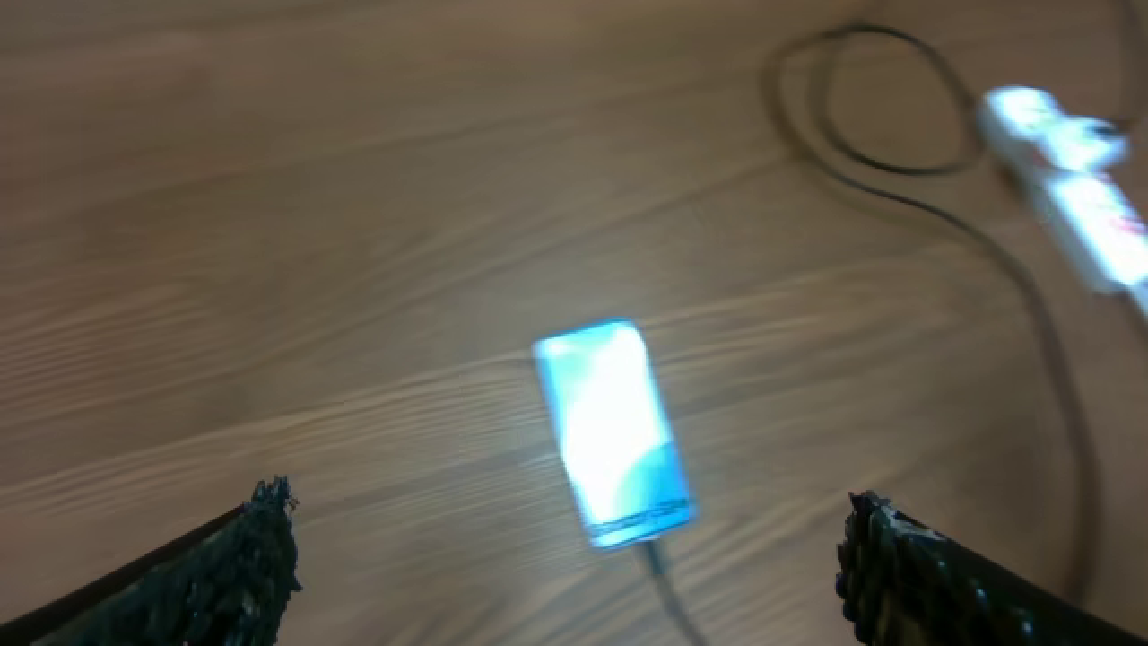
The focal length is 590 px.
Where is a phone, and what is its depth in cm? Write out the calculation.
Position in the image: (596, 374)
Opposite edges: (581, 329), (645, 538)
Size in the image = sqrt((645 - 581)**2 + (538 - 329)**2) = 219 px
True size ~ 15.9 cm
Depth = focal length * true size / size in the image = 590 * 15.9 / 219 = 42.8 cm
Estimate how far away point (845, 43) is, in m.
0.594
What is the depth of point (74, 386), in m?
0.409
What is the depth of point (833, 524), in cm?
42.8
